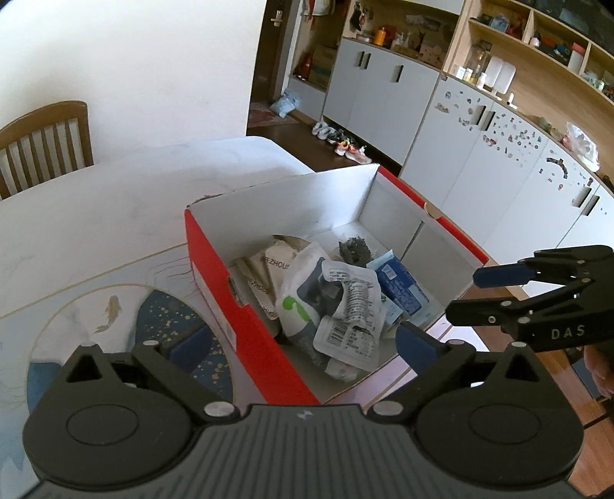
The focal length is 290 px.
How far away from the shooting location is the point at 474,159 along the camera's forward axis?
1.48 metres

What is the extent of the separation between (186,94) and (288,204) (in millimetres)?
1002

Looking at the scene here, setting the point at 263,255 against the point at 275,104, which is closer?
the point at 263,255

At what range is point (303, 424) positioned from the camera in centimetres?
5.5

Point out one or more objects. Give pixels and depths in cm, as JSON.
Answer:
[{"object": "cabinets", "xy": [477, 125], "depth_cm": 138.3}, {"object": "worktop", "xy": [115, 200], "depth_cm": 37.9}]

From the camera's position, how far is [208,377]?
9.70 inches

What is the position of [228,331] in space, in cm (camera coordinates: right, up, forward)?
(-7.3, -7.0, 25.6)

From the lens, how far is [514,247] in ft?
4.70

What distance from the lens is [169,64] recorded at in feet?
2.72

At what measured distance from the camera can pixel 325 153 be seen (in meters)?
2.23

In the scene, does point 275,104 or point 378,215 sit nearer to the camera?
point 378,215

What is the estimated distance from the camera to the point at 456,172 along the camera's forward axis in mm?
1614

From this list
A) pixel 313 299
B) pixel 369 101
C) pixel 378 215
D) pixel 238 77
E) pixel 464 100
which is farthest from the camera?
pixel 369 101

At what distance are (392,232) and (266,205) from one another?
192 mm

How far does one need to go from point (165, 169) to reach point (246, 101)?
898mm

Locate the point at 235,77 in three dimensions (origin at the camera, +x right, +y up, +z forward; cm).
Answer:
(-30.5, 77.2, 103.6)

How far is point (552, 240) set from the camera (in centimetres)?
120.8

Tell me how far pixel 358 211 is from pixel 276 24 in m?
2.84
